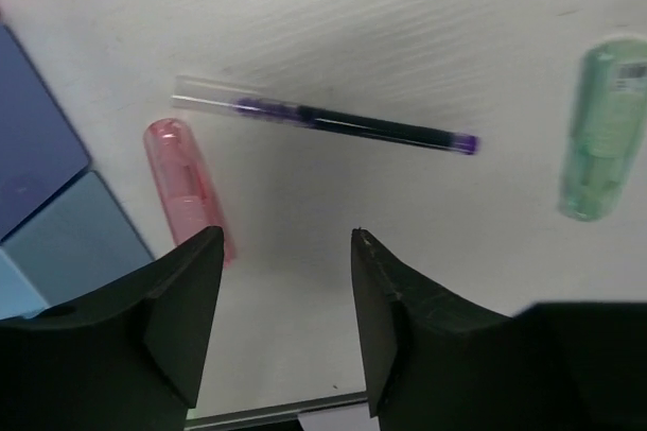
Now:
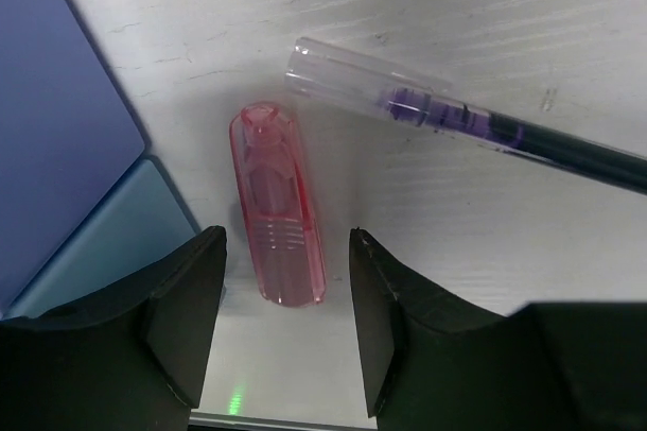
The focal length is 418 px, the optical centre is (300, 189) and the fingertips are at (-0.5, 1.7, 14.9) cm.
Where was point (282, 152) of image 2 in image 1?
[180, 149]
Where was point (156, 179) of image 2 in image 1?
[96, 186]
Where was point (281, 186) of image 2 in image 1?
[183, 174]
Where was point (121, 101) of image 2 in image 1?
[70, 131]
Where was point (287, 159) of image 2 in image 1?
[184, 154]
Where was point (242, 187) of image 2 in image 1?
[157, 179]
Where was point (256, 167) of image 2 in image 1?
[164, 162]
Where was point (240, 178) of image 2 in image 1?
[155, 173]
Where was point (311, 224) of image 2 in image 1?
[207, 198]
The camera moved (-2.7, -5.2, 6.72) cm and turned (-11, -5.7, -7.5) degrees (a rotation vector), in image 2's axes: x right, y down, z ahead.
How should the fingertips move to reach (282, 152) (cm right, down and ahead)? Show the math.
Same point in image 1: (180, 149)
Lens distortion: small
Without the rotation = (180, 149) rotated by (11, 5.7, 7.5) degrees = (232, 54)
Shift in y = 54 - 152 = -98 px
Pixels from centre = 54 - 189 = -135 px
Depth = (focal length · move down - pixels from centre · move ahead) / shift = (418 · (-5.2) - (-135) · 6.72) / (-98) = (-2173.6 - (-907.2)) / (-98) = -1266.4 / (-98) = 12.9 cm
Right of the camera = (x - centre x) · depth / focal length = (282 - 300) · 12.9 / 418 = -0.6 cm
Down from the camera = (y - centre y) · depth / focal length = (152 - 189) · 12.9 / 418 = -1.1 cm
Offset = (right, down, depth) - fingertips = (-0.6, -1.1, 12.9) - (-0.5, 1.7, 14.9) = (-0.1, -2.8, -2.0) cm
Between the fingers? no
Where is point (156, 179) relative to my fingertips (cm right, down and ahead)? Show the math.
Same point in image 1: (96, 186)
Lens distortion: small
Without the rotation = (96, 186) rotated by (11, 5.7, 7.5) degrees = (148, 83)
Shift in y = 83 - 179 = -96 px
Pixels from centre = 83 - 189 = -106 px
Depth = (focal length · move down - pixels from centre · move ahead) / shift = (418 · (-5.2) - (-106) · 6.72) / (-96) = (-2173.6 - (-712.32)) / (-96) = -1461.28 / (-96) = 15.2 cm
Right of the camera = (x - centre x) · depth / focal length = (156 - 300) · 15.2 / 418 = -5.2 cm
Down from the camera = (y - centre y) · depth / focal length = (179 - 189) · 15.2 / 418 = -0.4 cm
Offset = (right, down, depth) - fingertips = (-5.2, -0.4, 15.2) - (-0.5, 1.7, 14.9) = (-4.7, -2.1, 0.3) cm
Between the fingers? no
